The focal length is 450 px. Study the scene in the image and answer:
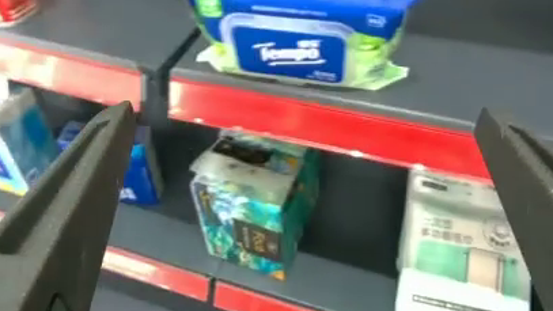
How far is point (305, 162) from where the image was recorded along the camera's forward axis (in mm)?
599

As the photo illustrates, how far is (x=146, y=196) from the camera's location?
718 mm

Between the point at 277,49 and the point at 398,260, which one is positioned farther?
the point at 398,260

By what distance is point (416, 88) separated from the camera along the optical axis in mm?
383

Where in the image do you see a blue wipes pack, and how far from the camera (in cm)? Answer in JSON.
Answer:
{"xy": [298, 22], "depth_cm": 33.1}

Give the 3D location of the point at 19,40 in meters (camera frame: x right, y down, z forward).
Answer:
(-0.247, -0.111, 0.423)

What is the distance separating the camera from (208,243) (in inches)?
25.71

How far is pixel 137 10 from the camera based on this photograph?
471 millimetres

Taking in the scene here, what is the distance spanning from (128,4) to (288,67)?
0.741ft

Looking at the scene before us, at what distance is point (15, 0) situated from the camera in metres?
0.433

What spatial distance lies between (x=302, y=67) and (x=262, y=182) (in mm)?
222

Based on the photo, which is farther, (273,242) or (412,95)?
(273,242)

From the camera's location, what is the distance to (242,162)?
1.885ft

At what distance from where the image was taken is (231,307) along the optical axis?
2.136 feet

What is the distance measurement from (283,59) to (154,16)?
18.2 cm

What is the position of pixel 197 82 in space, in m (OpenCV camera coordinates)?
(-0.070, -0.065, 0.395)

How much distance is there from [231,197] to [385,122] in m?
0.253

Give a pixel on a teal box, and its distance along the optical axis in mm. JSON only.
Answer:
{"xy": [253, 201], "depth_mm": 544}

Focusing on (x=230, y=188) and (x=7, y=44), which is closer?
(x=7, y=44)
